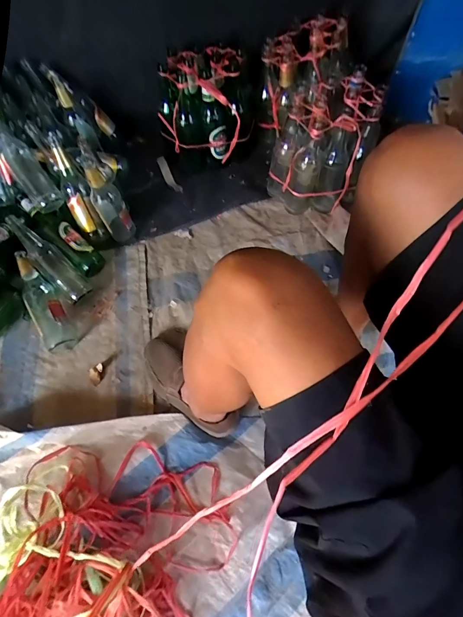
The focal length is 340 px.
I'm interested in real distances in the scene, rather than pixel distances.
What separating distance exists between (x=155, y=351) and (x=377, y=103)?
793mm

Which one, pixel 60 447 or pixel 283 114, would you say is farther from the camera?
pixel 283 114

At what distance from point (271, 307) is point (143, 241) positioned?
0.790m

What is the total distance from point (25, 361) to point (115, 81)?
0.852 m

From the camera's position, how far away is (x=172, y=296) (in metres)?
0.900

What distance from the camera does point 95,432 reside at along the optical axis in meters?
0.730

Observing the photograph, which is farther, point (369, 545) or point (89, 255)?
point (89, 255)

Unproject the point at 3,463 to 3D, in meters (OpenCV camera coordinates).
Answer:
(-0.477, 0.324, 0.720)

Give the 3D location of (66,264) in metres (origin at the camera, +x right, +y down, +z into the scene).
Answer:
(-0.438, -0.118, 0.912)

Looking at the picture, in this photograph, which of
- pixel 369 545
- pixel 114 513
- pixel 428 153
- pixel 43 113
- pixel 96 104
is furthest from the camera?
pixel 96 104

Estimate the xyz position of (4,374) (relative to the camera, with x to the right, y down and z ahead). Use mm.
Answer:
(-550, 161, 836)

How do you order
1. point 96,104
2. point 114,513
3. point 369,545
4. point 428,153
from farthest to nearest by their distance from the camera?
1. point 96,104
2. point 114,513
3. point 428,153
4. point 369,545

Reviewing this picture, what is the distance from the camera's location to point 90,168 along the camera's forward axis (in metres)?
0.800

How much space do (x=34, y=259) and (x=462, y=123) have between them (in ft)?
3.462

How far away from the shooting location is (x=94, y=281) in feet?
3.086

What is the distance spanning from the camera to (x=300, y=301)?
29.9 centimetres

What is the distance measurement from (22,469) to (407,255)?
2.744 ft

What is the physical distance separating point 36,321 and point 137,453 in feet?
1.310

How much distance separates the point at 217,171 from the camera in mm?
1085

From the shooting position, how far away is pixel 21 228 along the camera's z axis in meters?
0.899

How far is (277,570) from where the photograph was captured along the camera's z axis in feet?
2.047

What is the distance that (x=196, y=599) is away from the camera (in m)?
0.612

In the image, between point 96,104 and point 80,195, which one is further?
point 96,104
